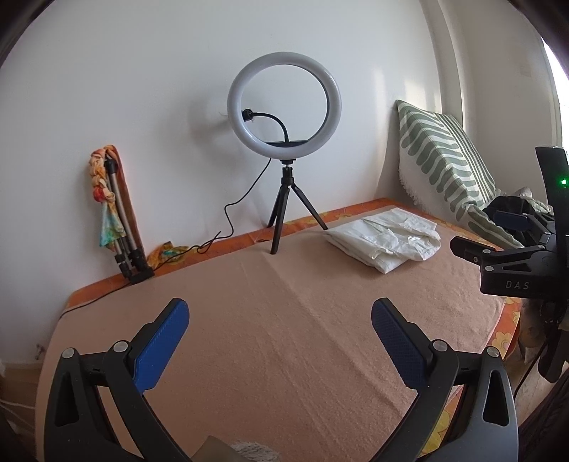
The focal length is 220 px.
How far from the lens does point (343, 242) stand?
0.471 metres

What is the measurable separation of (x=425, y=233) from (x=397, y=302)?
23.5 cm

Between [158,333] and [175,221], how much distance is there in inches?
20.26

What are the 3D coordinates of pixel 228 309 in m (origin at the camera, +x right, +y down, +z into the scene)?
(-0.092, 0.131, 0.359)

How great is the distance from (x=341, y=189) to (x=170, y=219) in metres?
0.555

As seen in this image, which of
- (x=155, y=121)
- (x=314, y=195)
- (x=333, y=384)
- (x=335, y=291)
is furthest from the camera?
(x=314, y=195)

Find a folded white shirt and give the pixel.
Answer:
(386, 238)

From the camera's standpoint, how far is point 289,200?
0.663m

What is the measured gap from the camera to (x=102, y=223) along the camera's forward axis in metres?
0.375

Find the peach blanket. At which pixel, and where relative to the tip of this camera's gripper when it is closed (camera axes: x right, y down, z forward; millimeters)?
(277, 338), offset (-4, 117, 164)

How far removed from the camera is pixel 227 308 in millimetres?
361

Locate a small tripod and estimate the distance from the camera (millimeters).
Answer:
[284, 197], 515 millimeters

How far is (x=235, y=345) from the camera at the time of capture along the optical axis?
0.285 m

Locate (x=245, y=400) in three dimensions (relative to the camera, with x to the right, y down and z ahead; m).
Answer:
(-0.043, 0.200, 0.205)

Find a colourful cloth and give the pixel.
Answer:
(114, 213)

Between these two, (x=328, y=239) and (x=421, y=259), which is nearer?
(x=421, y=259)

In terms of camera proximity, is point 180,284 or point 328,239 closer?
point 180,284

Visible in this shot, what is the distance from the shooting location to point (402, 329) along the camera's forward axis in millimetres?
77

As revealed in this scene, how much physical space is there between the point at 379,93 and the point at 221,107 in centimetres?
59.6

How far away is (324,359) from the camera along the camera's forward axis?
251 millimetres

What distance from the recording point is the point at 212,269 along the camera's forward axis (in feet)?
1.563
